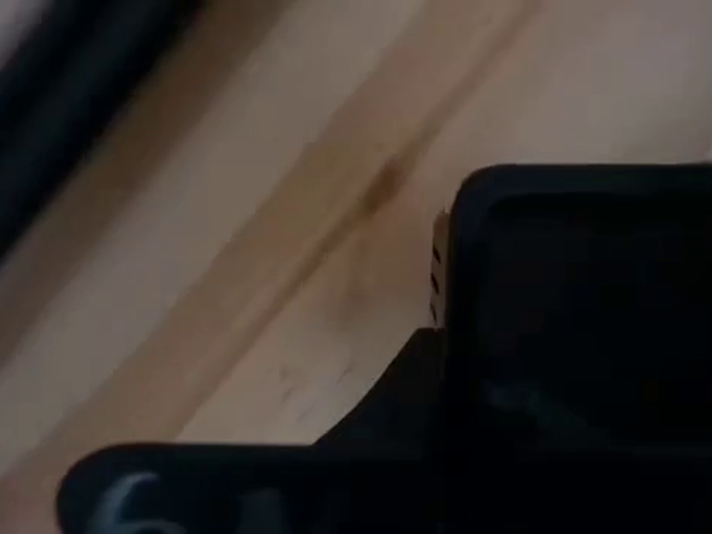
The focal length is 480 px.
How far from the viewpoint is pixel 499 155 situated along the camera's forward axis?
0.12m

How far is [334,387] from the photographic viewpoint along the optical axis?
0.454 feet

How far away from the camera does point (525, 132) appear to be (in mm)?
124

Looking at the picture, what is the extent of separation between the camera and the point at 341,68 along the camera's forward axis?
120 millimetres

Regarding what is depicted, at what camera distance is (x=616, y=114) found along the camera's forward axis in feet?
0.40

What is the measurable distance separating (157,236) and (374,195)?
5.7 centimetres

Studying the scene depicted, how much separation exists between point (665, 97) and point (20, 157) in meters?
0.17

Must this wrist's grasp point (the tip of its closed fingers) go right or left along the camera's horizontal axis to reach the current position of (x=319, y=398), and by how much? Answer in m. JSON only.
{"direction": "left", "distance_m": 0.031}

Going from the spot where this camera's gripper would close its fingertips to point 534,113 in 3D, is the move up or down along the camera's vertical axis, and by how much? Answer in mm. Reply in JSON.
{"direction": "up", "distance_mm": 61}

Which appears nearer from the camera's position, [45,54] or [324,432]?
[45,54]

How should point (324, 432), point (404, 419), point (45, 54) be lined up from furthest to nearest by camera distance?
point (324, 432) > point (45, 54) > point (404, 419)

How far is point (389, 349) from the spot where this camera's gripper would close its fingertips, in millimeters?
31

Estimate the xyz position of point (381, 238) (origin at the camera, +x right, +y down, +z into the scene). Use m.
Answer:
(0.007, -0.008, 0.129)

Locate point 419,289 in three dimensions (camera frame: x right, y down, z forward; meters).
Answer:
(0.018, 0.006, 0.133)

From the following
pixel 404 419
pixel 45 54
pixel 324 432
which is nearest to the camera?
pixel 404 419

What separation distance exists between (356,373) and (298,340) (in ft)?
0.06

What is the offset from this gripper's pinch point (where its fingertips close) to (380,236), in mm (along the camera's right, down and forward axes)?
(-14, -28, 21)

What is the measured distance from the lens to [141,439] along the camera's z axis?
141 millimetres

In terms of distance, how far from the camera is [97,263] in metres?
0.13

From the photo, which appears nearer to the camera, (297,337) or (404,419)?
(404,419)

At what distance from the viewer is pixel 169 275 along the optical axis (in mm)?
131

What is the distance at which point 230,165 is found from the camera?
0.410ft

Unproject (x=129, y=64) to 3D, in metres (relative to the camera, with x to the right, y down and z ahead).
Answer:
(-0.054, -0.048, 0.119)

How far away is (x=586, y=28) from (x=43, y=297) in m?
0.16

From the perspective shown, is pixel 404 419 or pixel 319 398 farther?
pixel 319 398

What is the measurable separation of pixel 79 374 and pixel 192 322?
0.112ft

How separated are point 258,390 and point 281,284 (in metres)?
0.03
